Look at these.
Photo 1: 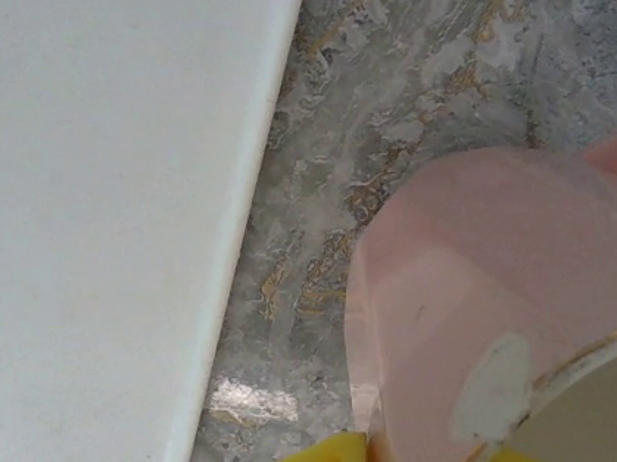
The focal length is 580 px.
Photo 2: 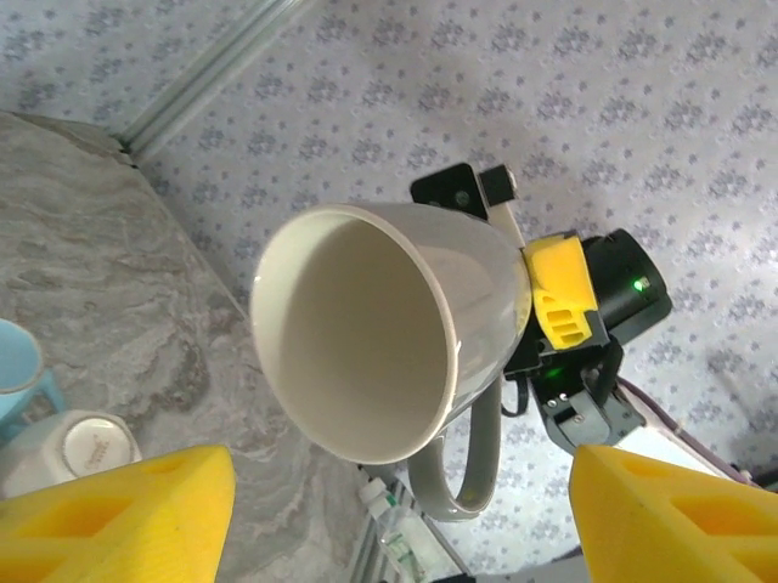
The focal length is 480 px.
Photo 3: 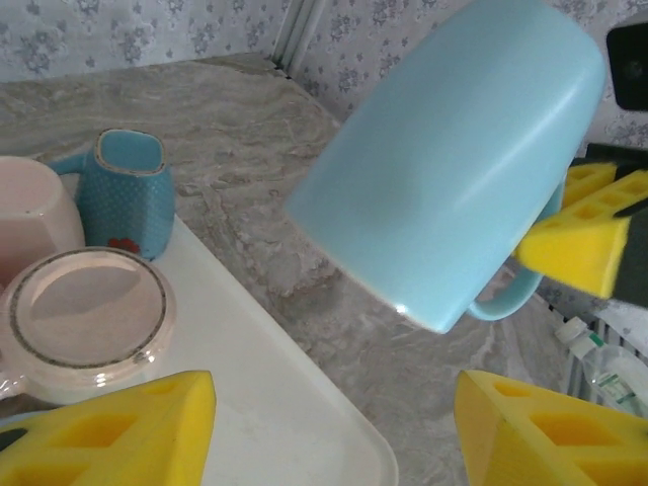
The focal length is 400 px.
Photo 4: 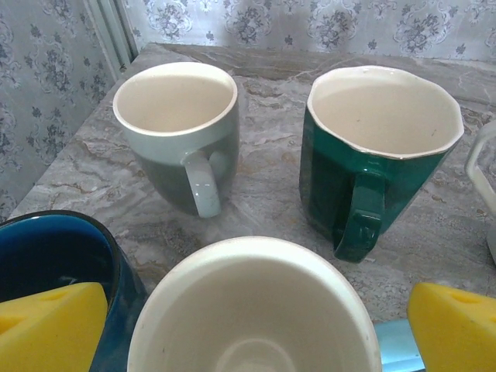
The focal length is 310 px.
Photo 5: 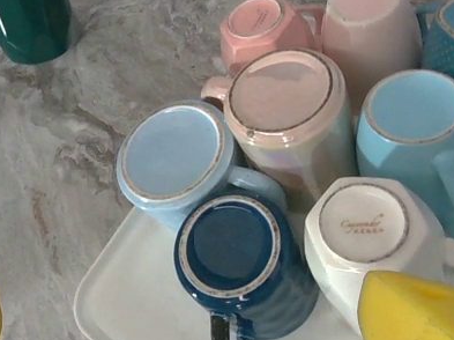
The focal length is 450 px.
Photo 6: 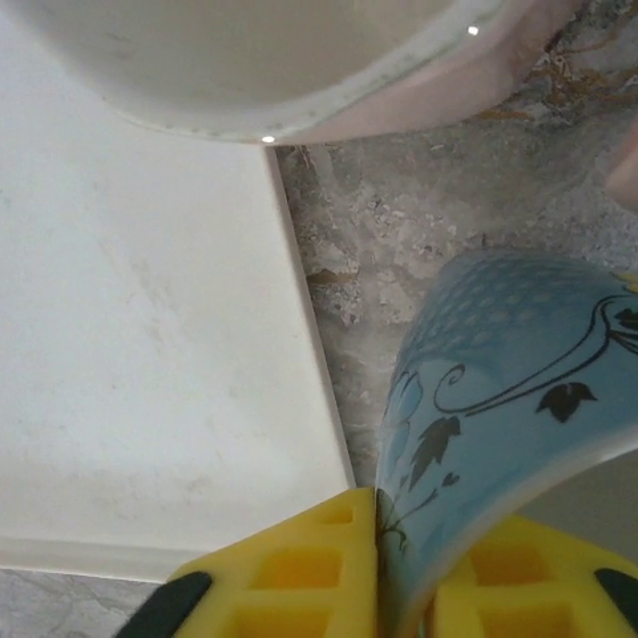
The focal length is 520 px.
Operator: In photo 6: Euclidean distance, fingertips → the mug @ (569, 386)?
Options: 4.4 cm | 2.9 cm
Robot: 4.4 cm
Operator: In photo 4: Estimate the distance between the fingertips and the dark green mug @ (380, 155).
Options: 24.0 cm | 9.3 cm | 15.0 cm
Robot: 9.3 cm
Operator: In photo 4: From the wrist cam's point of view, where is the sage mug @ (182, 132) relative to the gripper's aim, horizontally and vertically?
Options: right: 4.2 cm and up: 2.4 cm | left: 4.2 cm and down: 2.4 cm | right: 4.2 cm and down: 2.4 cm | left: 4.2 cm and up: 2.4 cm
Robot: left: 4.2 cm and up: 2.4 cm
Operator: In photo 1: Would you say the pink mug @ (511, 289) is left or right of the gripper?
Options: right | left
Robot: right
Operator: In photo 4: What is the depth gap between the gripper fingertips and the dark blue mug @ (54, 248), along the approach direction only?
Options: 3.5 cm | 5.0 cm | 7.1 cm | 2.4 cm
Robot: 7.1 cm
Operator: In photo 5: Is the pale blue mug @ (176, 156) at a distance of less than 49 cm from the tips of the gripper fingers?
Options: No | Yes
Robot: Yes
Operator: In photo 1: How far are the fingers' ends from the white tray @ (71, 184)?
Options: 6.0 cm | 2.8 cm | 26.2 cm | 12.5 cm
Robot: 12.5 cm
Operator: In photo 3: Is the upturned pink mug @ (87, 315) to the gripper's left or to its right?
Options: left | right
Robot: left
